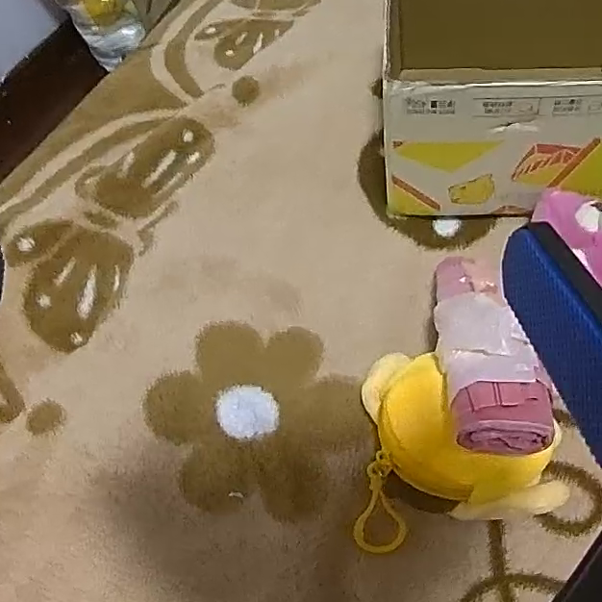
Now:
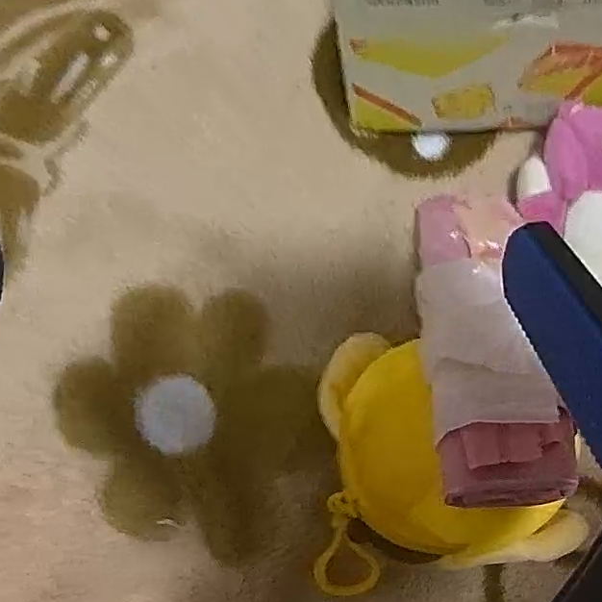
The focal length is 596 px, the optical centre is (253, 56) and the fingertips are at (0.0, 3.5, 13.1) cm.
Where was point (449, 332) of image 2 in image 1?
[458, 332]
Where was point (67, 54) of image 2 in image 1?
[159, 150]
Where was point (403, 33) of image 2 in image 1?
[429, 136]
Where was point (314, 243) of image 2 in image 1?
[358, 293]
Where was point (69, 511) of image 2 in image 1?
[152, 489]
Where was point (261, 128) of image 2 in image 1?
[317, 212]
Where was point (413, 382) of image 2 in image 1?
[432, 373]
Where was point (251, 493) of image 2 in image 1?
[306, 469]
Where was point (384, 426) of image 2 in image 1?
[410, 404]
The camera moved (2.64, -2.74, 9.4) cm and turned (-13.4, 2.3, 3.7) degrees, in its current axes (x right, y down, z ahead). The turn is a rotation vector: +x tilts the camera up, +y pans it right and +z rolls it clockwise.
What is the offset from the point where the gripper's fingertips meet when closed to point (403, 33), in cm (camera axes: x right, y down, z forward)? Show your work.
Same point in image 1: (429, 136)
Lens distortion: too large to triangulate
Depth ≈ 21.2 cm
Right of the camera ≈ 5.5 cm
Down from the camera ≈ -0.8 cm
From the fingertips = (right, down, depth) - fingertips = (5.5, -0.8, 21.2) - (0.0, 3.5, 13.1) = (5.5, -4.3, 8.1) cm
Is that point where the fingertips would close? no
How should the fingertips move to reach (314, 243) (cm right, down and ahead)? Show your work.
Same point in image 1: (358, 293)
Lens distortion: too large to triangulate
Depth ≈ 25.0 cm
Right of the camera ≈ 2.7 cm
Down from the camera ≈ 8.2 cm
From the fingertips = (right, down, depth) - fingertips = (2.7, 8.2, 25.0) - (0.0, 3.5, 13.1) = (2.7, 4.7, 11.9) cm
Is that point where the fingertips would close? no
